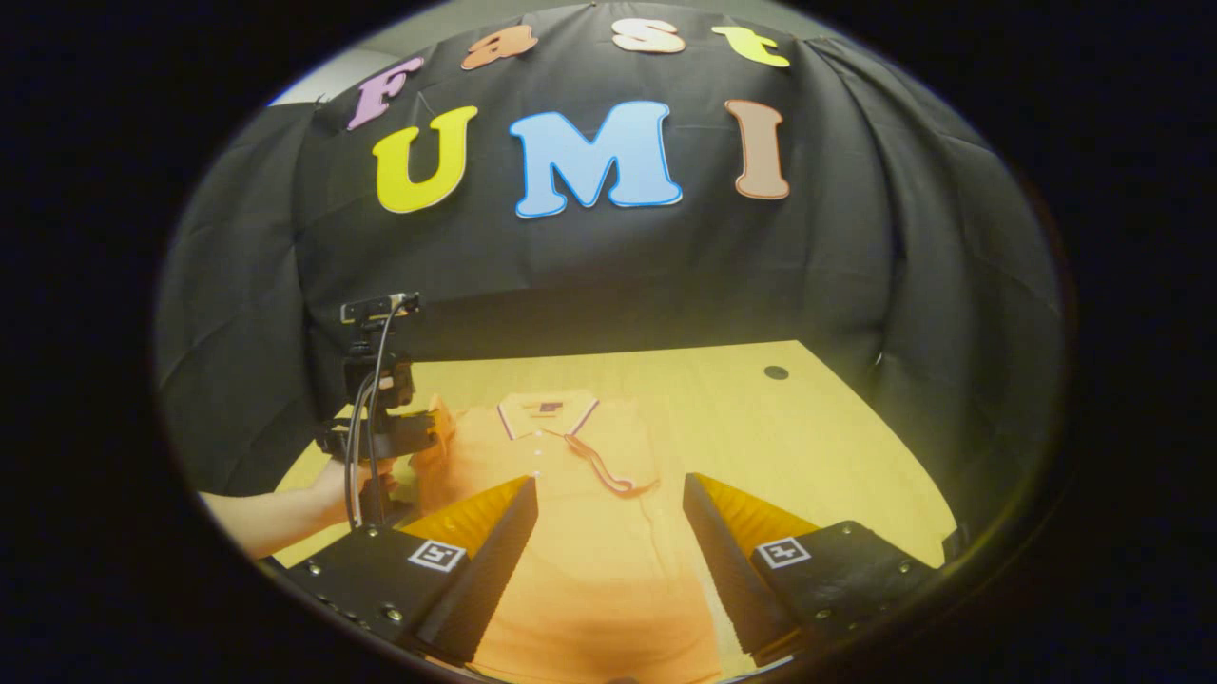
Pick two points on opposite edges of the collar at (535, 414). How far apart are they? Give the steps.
Physical size ~ 15.5 cm
Edges: (500, 417), (592, 411)
Size in pixels = sqrt((592 - 500)**2 + (417 - 411)**2) = 92 px
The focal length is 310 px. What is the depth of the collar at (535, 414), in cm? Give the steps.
Distance from the camera = focal length * physical size / size in pixels = 310 * 15.5 / 92 = 52.2 cm
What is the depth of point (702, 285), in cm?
62.5
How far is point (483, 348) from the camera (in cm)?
68.5
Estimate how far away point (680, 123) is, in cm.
45.6
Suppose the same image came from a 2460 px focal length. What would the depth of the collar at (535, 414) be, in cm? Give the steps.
Distance from the camera = focal length * physical size / size in pixels = 2460 * 15.5 / 92 = 414.5 cm
